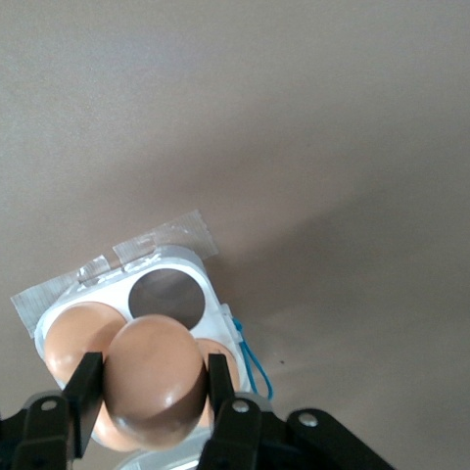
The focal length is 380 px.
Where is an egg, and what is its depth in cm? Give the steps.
Pixel: (154, 371)
Edge pixels: (155, 314), (155, 449)
Apparent span = 449 - 314 = 135 px
True span: about 5.0 cm
Distance = focal length * true span / apparent span = 380 * 5.0 / 135 = 14.1 cm
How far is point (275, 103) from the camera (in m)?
0.213
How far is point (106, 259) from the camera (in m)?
0.233
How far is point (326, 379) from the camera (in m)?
0.254
